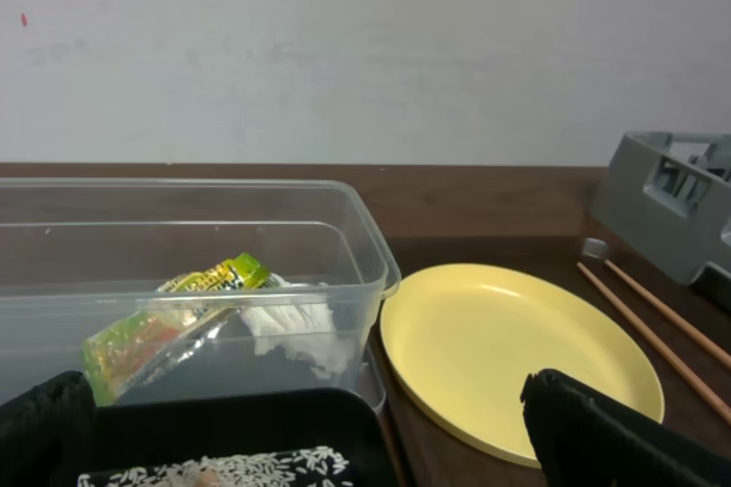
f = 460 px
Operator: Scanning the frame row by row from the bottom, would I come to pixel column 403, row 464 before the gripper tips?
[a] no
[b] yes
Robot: b
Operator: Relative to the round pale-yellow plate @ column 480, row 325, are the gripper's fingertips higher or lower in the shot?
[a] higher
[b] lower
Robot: b
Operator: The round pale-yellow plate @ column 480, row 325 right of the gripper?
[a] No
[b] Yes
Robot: b
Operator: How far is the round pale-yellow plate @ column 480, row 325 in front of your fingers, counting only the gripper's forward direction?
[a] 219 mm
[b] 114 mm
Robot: a
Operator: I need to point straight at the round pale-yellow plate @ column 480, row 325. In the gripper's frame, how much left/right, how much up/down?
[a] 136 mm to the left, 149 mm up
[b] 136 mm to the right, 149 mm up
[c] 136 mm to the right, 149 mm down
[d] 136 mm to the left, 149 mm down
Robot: c
